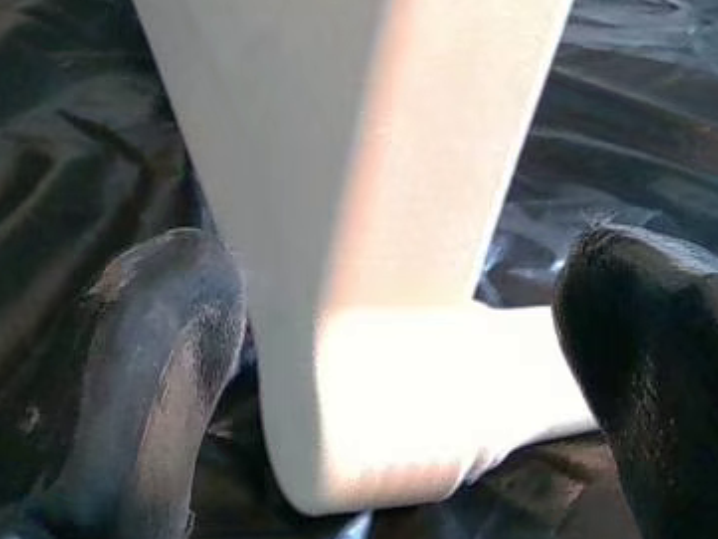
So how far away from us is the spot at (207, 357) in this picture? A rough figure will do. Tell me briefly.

I'd estimate 9 cm.

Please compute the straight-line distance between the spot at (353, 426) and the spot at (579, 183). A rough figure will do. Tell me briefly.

~24 cm

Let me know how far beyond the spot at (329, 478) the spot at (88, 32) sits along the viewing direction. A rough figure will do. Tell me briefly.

It's 23 cm deeper.

